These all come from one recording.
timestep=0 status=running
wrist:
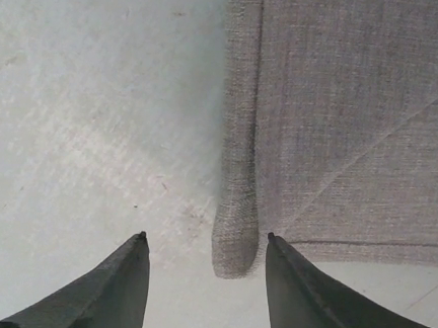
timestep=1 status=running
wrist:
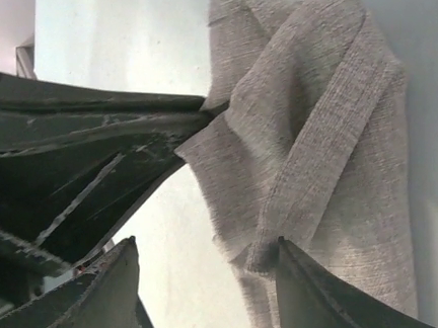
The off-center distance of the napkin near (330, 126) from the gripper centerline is 0.039 m right.
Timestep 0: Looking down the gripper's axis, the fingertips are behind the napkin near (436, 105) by 0.054 m.
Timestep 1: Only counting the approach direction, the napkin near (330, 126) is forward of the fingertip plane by 0.022 m.
